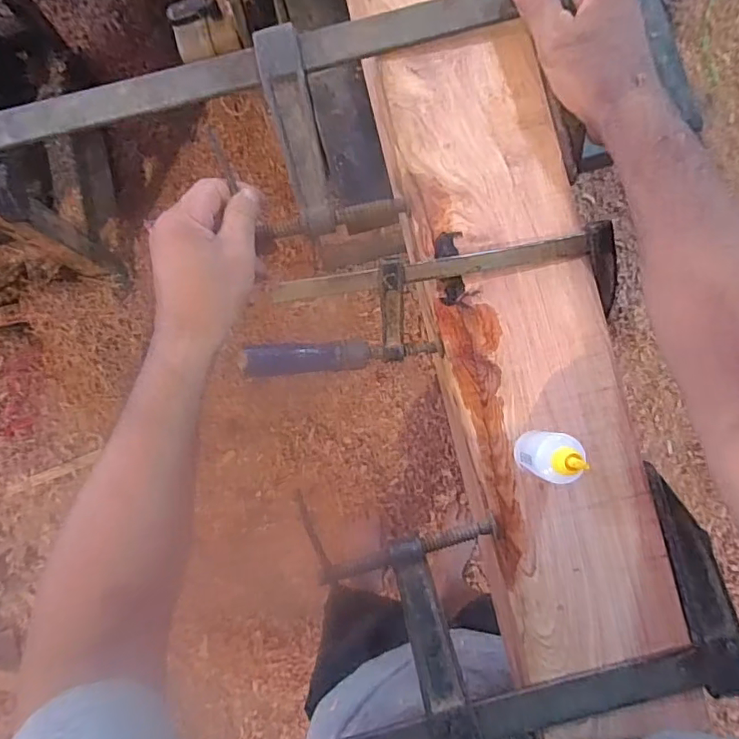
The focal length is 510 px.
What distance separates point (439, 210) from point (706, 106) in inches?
63.82

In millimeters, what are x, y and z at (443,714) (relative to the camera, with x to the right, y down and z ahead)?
(52, 243, 353)

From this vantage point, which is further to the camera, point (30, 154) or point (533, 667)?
point (30, 154)

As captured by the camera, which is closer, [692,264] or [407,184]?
[692,264]

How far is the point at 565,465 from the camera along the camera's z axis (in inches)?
12.01

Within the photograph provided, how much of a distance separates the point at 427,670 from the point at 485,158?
0.383 meters

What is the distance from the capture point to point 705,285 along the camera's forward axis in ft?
1.033

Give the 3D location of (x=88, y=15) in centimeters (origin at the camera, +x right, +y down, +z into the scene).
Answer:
(-74.9, -94.4, 139.8)

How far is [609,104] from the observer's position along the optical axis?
353mm

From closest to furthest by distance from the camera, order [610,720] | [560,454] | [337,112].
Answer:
[560,454]
[610,720]
[337,112]

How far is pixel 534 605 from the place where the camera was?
36.7cm

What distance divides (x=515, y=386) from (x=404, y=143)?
0.204m

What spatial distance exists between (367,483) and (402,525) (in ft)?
0.479

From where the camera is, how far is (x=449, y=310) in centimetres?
38.9

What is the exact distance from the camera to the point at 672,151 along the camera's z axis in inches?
13.04

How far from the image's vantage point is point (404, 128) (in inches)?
15.65

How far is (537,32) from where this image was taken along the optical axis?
0.378 meters

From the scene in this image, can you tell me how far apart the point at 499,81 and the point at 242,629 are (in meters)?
1.393

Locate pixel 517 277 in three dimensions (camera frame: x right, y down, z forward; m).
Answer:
(0.113, -0.069, 0.389)

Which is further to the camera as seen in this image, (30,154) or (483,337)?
(30,154)

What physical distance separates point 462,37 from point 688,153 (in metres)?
0.192

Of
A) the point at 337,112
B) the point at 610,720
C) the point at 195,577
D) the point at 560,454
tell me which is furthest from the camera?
the point at 195,577

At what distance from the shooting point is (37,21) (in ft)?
4.059
